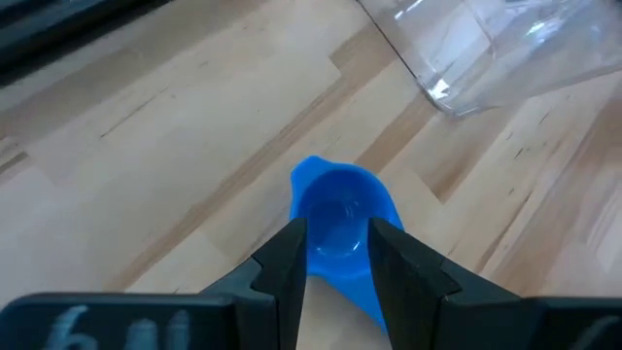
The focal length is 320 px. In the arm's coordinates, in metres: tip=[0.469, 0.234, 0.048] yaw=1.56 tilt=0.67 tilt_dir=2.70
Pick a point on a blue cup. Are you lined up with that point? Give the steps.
Blue cup: pixel (340, 195)
Spot straight below the gripper: (301, 240)
Error right in the picture ≈ 0.016 m
Error up in the picture ≈ 0.021 m
Picture right, in the arm's axes = (cos(yaw), sin(yaw)) = (cos(1.56), sin(1.56)) = (0.011, 1.000)
Picture up, in the arm's axes = (-sin(yaw), cos(yaw)) = (-1.000, 0.011)
Move = error right × picture right + error up × picture up = 0.016 × (0.011, 1.000) + 0.021 × (-1.000, 0.011) = (-0.021, 0.016) m
Target = tip + move = (0.469, 0.234) + (-0.021, 0.016) = (0.448, 0.250) m
Distance to move = √((-0.021)² + 0.016²) = 0.026 m
Lined up (within 0.02 m)? 0.026 ≥ 0.02, so no
